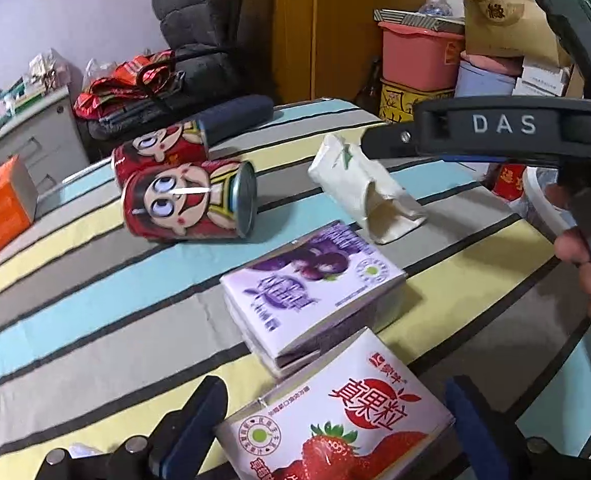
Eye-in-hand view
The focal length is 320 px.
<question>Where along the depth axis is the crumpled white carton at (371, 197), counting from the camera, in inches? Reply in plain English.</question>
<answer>The crumpled white carton at (371, 197) has a depth from the camera of 6.9 inches.</answer>
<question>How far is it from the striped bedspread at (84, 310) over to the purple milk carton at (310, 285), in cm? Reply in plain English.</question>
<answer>Measured in 3D, the distance from the striped bedspread at (84, 310) to the purple milk carton at (310, 285) is 15.5 centimeters.</answer>
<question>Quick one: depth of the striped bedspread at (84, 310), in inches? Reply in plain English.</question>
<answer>The striped bedspread at (84, 310) lies at roughly 6.8 inches from the camera.</answer>
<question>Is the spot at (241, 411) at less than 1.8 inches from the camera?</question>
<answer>no</answer>
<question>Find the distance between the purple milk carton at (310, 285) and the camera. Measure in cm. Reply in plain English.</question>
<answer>The purple milk carton at (310, 285) sits 13.2 centimeters from the camera.</answer>
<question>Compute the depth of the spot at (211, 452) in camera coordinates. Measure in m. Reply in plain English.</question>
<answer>Looking through the camera, the spot at (211, 452) is about 0.111 meters away.</answer>
